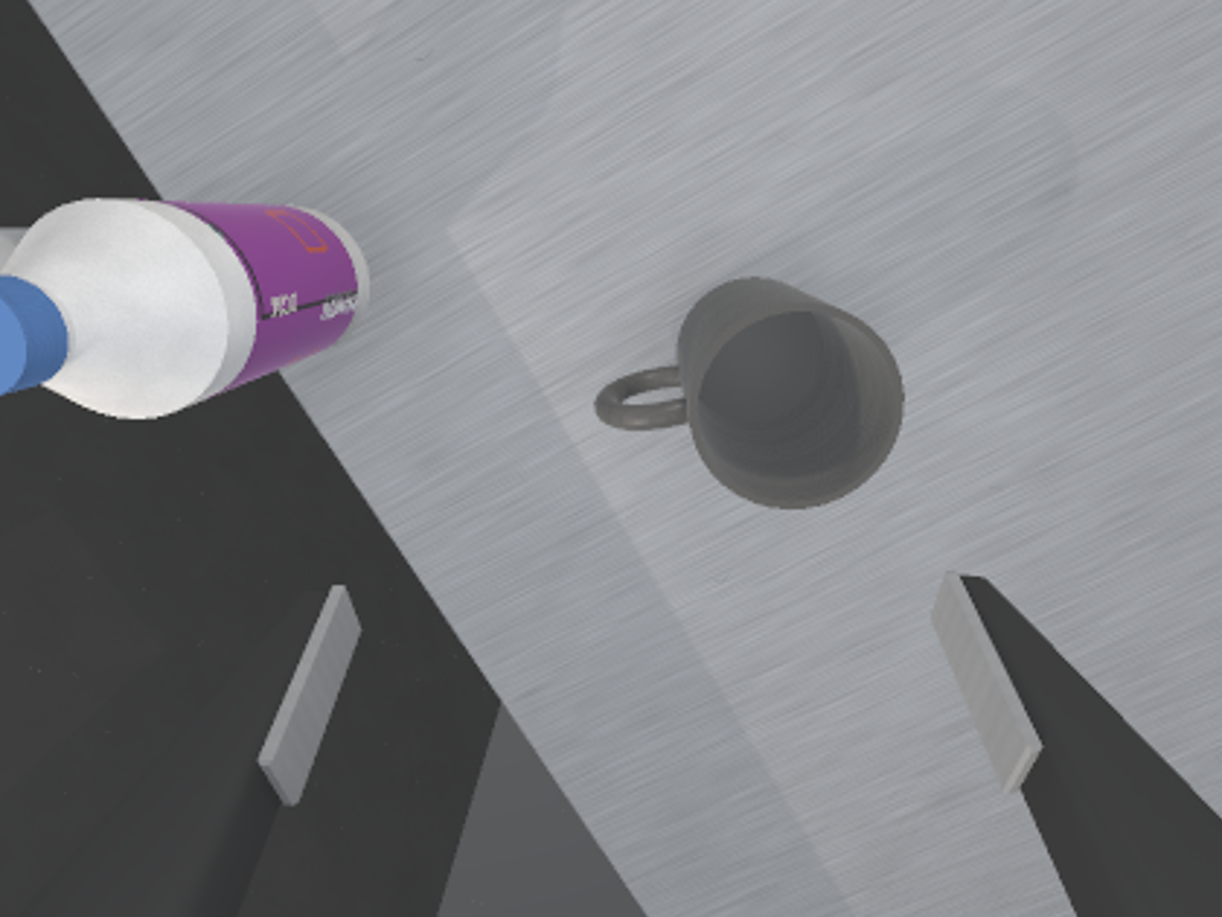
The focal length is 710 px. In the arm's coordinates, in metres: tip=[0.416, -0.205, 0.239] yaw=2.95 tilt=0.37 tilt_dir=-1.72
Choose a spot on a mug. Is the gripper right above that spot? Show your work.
Mug: at (772, 394)
Spot straight below the gripper: (645, 342)
Gap right in the image ≈ 0.061 m
Gap up in the image ≈ -0.026 m
Image right, in the arm's axes = (cos(yaw), sin(yaw)) = (cos(2.95), sin(2.95)) = (-0.982, 0.190)
Image up, in the arm's axes = (-sin(yaw), cos(yaw)) = (-0.190, -0.982)
Move = gap right × image right + gap up × image up = 0.061 × (-0.982, 0.190) + (-0.026) × (-0.190, -0.982) = (-0.055, 0.037) m
New position = tip + move = (0.416, -0.205) + (-0.055, 0.037) = (0.361, -0.168) m
Distance to move = √((-0.055)² + 0.037²) = 0.066 m
Lined up (within 0.02 m)? 0.066 ≥ 0.02, so no
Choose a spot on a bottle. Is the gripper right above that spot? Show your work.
Bottle: at (144, 304)
Spot straight below the gripper: (645, 342)
Gap right in the image ≈ -0.144 m
Gap up in the image ≈ 0.038 m
Image right, in the arm's axes = (cos(yaw), sin(yaw)) = (cos(2.95), sin(2.95)) = (-0.982, 0.190)
Image up, in the arm's axes = (-sin(yaw), cos(yaw)) = (-0.190, -0.982)
Move = gap right × image right + gap up × image up = -0.144 × (-0.982, 0.190) + 0.038 × (-0.190, -0.982) = (0.134, -0.065) m
New position = tip + move = (0.416, -0.205) + (0.134, -0.065) = (0.550, -0.270) m
Distance to move = √(0.134² + (-0.065)²) = 0.149 m
Lined up (within 0.02 m)? 0.149 ≥ 0.02, so no
